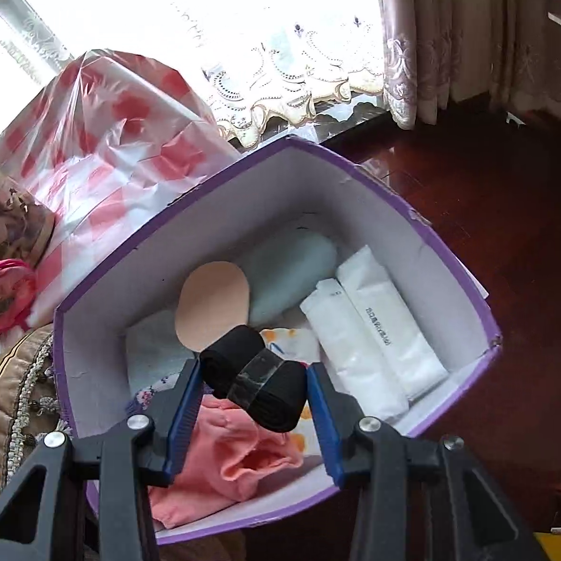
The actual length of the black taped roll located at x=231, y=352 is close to 3.1 cm.
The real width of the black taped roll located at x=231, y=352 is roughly 1.6 cm.
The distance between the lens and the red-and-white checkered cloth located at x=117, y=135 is 30.3 cm.
